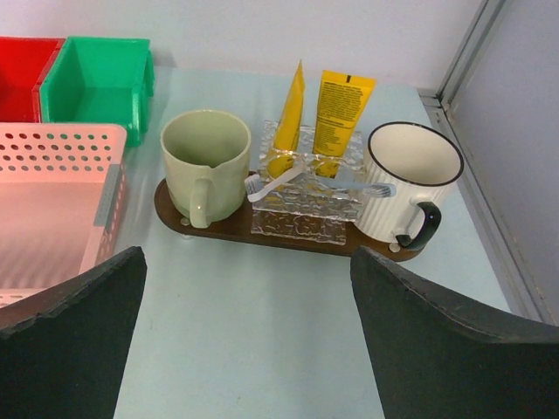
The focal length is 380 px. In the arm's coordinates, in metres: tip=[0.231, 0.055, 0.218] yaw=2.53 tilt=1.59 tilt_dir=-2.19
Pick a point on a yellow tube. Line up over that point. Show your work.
Yellow tube: pixel (346, 89)
Where the gripper would land: (242, 398)
Error right in the image ~ 0.088 m
Error up in the image ~ 0.209 m
Image right, in the arm's axes = (cos(yaw), sin(yaw)) = (cos(2.53), sin(2.53)) = (-0.819, 0.574)
Image up, in the arm's axes = (-sin(yaw), cos(yaw)) = (-0.574, -0.819)
Move = error right * image right + error up * image up = 0.088 * (-0.819, 0.574) + 0.209 * (-0.574, -0.819) = (-0.192, -0.121) m
Goal = tip + move = (0.231, 0.055) + (-0.192, -0.121) = (0.039, -0.066) m
Distance to move = sqrt((-0.192)**2 + (-0.121)**2) = 0.227 m
Lined up to begin with (within 0.02 m)? 0.227 >= 0.02, so no
